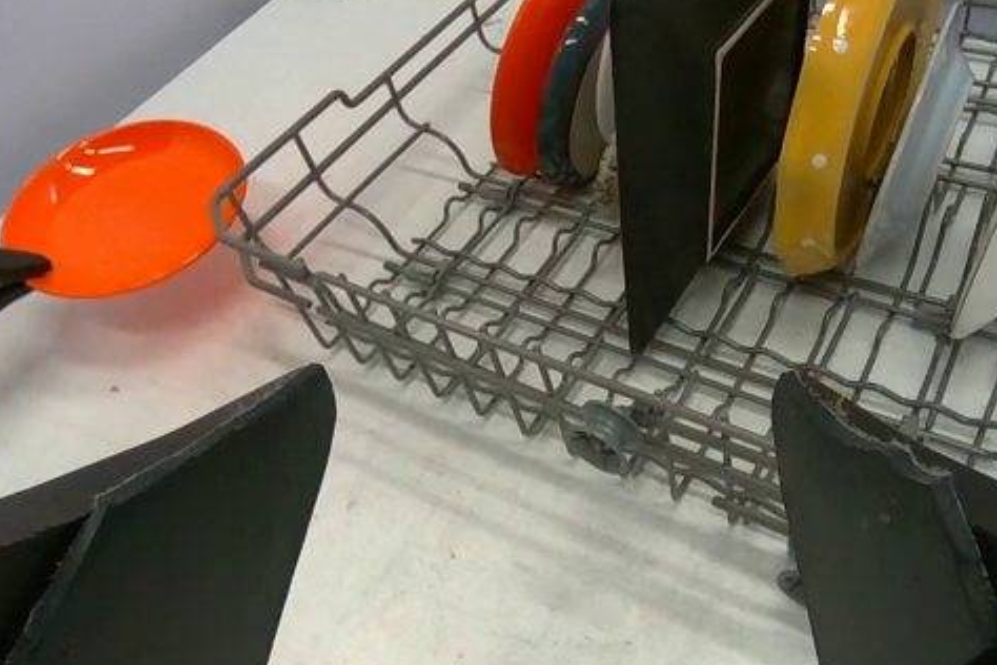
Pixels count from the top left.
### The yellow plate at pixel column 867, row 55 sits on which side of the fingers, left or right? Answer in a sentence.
In the photo, the yellow plate is found to the right of the gripper.

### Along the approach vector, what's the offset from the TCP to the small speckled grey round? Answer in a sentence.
Ignoring sideways offset, the small speckled grey round is ahead of the fingertips along the tool axis by 30.5 cm.

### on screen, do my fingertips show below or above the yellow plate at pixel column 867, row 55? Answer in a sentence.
The fingertips appear below the yellow plate at pixel column 867, row 55 in the image.

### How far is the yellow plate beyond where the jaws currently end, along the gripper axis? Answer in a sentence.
The gripper's remaining advance to be level with the yellow plate is 21.9 cm.

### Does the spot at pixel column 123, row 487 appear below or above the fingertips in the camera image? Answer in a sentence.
The spot at pixel column 123, row 487 appears below the fingertips in the camera image.

